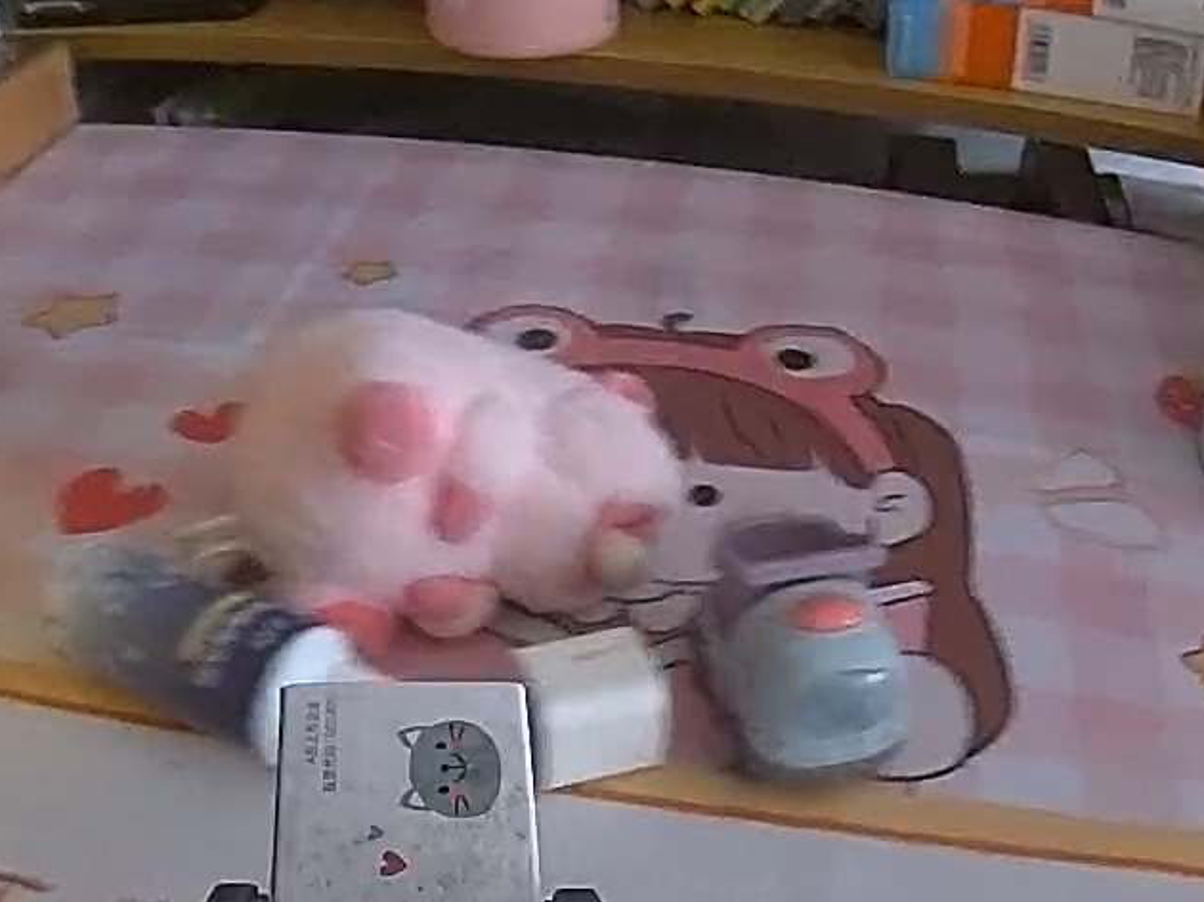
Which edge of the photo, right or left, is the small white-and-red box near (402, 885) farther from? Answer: Right.
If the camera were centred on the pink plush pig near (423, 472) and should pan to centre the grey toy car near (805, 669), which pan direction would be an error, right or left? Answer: Left.
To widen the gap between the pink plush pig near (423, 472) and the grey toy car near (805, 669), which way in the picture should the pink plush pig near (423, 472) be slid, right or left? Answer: Left.
